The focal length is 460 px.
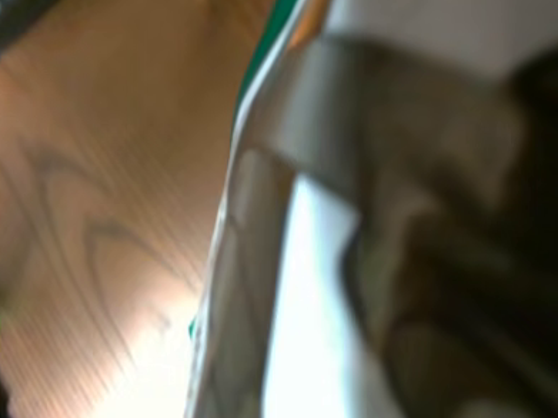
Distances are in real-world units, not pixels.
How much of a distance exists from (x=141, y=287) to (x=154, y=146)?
12.6 cm

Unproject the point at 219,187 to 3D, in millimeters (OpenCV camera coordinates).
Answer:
(-52, -18, 396)

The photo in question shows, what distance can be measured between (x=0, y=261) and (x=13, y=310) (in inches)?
1.94

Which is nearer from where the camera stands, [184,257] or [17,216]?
[184,257]

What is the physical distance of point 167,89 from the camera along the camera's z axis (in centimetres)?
42.3

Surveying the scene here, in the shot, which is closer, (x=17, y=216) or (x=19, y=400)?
(x=19, y=400)

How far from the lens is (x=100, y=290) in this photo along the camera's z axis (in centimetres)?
40.8

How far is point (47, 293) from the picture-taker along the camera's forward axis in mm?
420

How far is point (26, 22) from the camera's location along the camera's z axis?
461 mm

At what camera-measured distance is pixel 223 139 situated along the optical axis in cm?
40.1

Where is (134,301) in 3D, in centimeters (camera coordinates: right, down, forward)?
(-12.4, 8.0, 39.8)

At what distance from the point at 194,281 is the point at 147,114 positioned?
160mm

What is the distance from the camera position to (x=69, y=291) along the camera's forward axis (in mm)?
415

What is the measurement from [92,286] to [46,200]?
9.8cm

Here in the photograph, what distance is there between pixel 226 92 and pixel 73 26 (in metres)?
0.19

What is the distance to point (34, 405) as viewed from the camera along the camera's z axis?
15.96 inches

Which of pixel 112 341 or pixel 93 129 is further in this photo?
pixel 93 129

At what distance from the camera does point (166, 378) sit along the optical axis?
381mm

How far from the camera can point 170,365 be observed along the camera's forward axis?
38.2 centimetres

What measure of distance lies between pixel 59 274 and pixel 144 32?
9.54 inches

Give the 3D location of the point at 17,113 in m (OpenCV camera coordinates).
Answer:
(-0.265, -0.097, 0.459)
